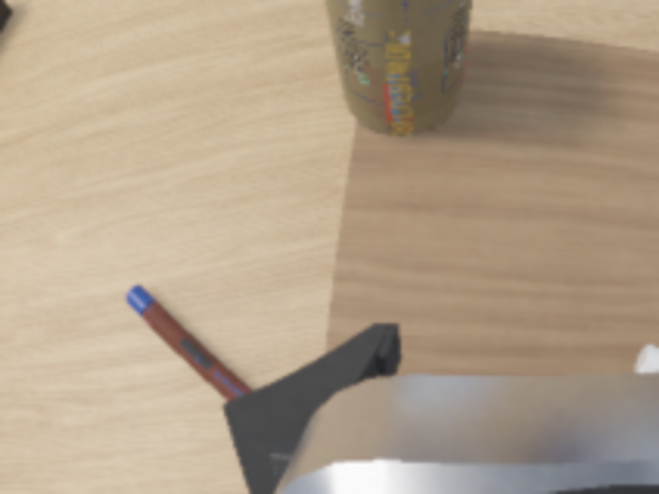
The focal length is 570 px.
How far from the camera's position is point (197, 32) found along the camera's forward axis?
1.129ft

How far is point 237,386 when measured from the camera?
254 mm

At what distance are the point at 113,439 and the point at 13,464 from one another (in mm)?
73

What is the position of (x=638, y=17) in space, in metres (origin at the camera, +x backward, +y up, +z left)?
(-0.299, 0.150, -0.189)

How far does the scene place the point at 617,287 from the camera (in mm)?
247

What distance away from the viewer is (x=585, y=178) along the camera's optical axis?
0.881 ft

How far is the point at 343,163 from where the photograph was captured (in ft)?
0.966

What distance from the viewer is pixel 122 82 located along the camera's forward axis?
1.118ft

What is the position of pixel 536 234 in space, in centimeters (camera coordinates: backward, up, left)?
(-26.4, 0.6, -10.1)

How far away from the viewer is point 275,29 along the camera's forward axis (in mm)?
334

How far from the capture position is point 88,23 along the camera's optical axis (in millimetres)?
368
